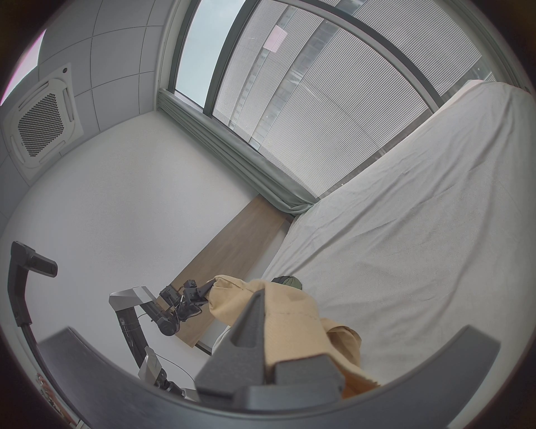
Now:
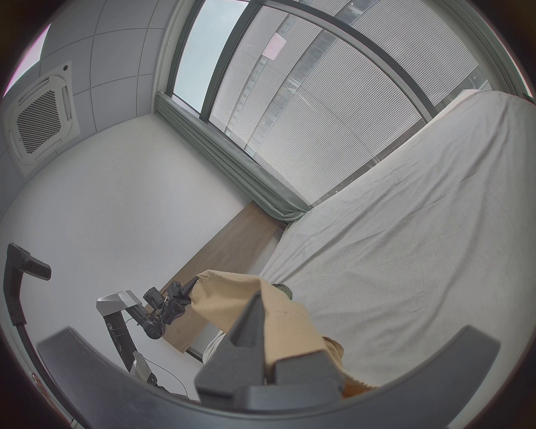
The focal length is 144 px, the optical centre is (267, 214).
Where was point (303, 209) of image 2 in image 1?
[310, 202]
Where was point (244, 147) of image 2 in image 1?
[249, 140]
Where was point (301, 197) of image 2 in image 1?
[308, 189]
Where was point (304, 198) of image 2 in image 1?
[311, 190]
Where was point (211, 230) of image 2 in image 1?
[218, 223]
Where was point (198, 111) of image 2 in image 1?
[202, 106]
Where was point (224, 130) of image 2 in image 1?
[228, 124]
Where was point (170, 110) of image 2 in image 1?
[173, 106]
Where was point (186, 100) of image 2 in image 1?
[188, 95]
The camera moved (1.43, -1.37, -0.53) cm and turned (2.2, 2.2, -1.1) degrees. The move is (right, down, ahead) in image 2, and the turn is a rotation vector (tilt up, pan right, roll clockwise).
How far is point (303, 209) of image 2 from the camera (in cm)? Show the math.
In image 1: (310, 202)
Lens distortion: small
Corrected for the turn = (310, 202) rotated by (-2.2, -2.2, 1.1) degrees = (304, 208)
Shift in x = 304 - 303 = 1 px, too small to triangulate
Depth by eye ~ 143.3 cm
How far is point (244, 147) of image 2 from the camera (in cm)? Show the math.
In image 1: (249, 140)
Lens distortion: too large to triangulate
Depth by eye ~ 148.1 cm
